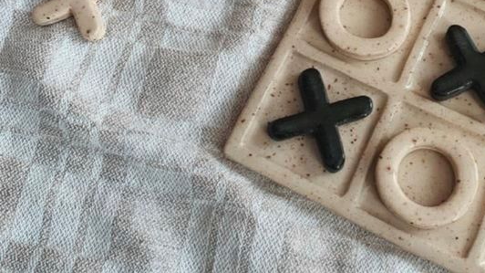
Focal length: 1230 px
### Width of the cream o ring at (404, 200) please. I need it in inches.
around 1.5 inches

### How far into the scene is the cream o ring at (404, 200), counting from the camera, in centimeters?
around 44.0 centimeters

